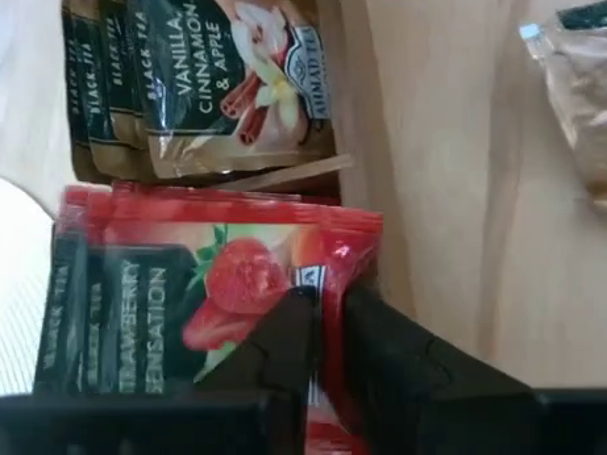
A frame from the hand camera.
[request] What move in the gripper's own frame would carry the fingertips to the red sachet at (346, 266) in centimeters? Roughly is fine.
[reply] The move is 1 centimetre right, 1 centimetre up and 0 centimetres back.
